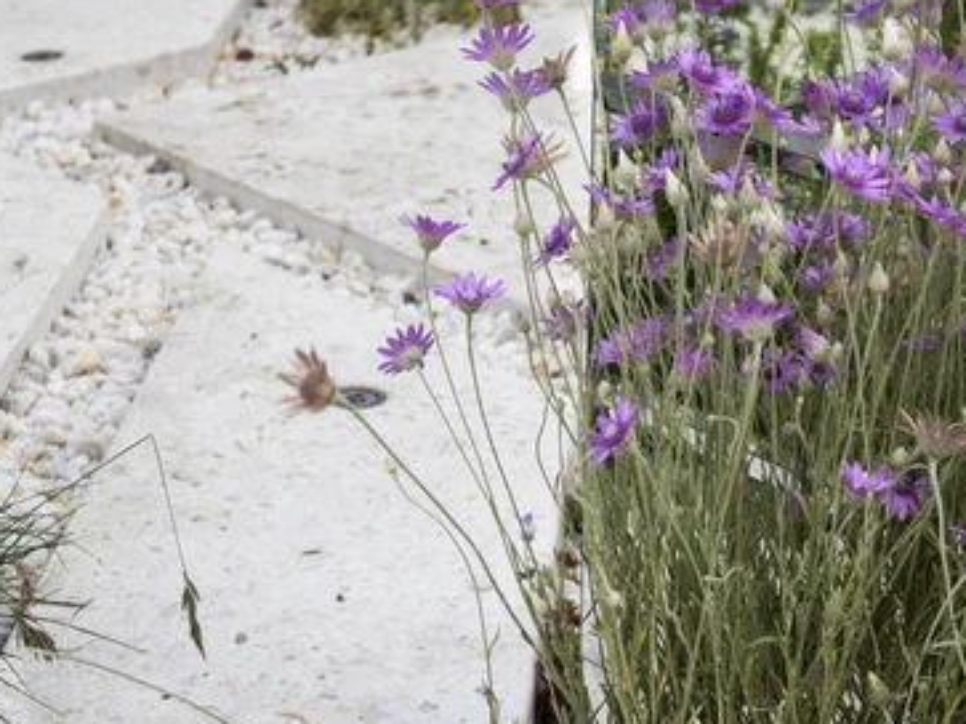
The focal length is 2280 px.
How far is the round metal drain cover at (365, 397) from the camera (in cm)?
333.6
